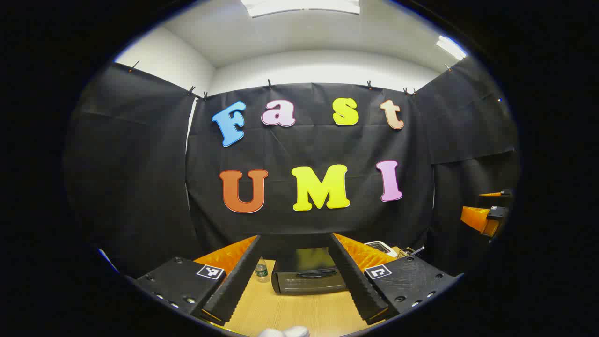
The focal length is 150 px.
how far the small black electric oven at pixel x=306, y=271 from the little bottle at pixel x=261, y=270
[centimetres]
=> 19.7 centimetres.
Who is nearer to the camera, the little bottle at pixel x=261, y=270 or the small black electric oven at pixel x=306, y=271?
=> The small black electric oven.
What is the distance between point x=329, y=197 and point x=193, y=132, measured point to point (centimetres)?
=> 97.4 centimetres.
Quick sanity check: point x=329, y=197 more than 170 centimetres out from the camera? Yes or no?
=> No.
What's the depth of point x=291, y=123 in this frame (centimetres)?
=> 81.4 centimetres.
